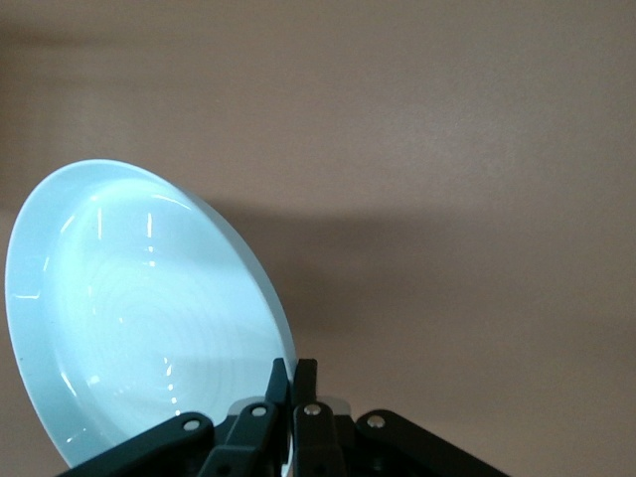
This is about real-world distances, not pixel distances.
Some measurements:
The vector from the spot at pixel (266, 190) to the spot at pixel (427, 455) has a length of 26.6 cm.
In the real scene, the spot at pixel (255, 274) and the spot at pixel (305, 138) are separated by 20.4 cm, point to point.
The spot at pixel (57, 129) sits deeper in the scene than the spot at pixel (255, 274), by 21.2 cm.
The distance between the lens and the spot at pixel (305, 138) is 32.1 cm.
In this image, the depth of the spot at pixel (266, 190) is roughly 33.2 cm.
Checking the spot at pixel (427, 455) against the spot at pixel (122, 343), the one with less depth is the spot at pixel (427, 455).
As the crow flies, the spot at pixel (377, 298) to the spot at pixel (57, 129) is 33.2 cm.
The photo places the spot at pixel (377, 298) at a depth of 33.0 cm.
